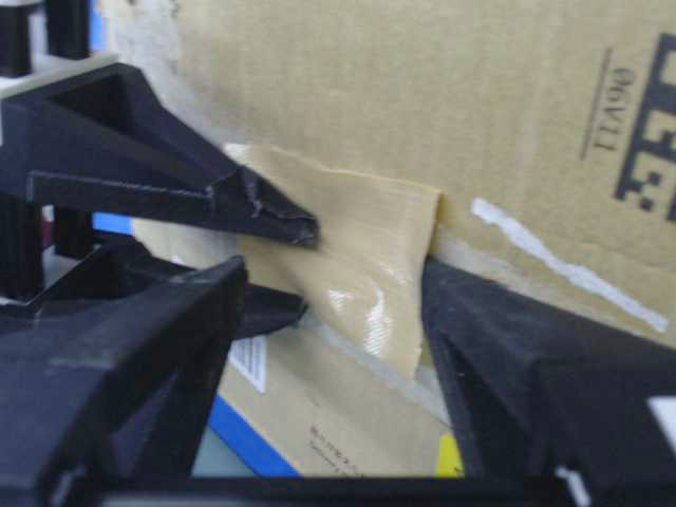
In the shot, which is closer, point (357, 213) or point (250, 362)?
point (357, 213)

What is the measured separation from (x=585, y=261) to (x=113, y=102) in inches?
4.97

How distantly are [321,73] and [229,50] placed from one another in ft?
0.131

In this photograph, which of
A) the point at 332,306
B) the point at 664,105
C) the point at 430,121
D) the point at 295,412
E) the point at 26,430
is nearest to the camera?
the point at 26,430

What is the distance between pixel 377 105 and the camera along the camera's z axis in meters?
0.160

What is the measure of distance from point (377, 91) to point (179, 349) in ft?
0.279

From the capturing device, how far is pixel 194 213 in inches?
6.56

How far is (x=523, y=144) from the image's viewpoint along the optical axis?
133 millimetres

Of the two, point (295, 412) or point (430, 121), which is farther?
point (295, 412)

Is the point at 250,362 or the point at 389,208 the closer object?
the point at 389,208

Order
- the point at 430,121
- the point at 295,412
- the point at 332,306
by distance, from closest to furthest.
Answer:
the point at 430,121
the point at 332,306
the point at 295,412

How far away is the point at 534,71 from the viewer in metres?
0.127

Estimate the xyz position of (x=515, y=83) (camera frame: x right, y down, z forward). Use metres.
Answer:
(0.037, -0.032, 0.131)

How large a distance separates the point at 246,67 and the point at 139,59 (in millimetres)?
62

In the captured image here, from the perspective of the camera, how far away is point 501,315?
0.102 meters

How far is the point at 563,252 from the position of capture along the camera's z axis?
5.26 inches

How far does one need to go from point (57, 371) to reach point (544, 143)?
3.81 inches

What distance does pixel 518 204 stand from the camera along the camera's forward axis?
0.453ft

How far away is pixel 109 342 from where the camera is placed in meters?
0.085

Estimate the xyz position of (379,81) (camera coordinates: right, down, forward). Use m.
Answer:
(0.013, -0.039, 0.157)

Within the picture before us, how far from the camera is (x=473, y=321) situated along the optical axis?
0.348 feet

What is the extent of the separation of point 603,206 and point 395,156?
0.052 metres

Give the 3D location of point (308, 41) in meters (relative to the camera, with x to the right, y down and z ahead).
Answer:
(-0.004, -0.053, 0.171)
